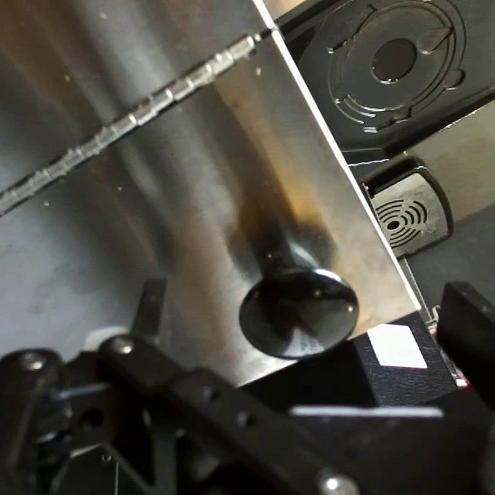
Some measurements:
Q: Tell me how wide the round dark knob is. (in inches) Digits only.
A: 1.5
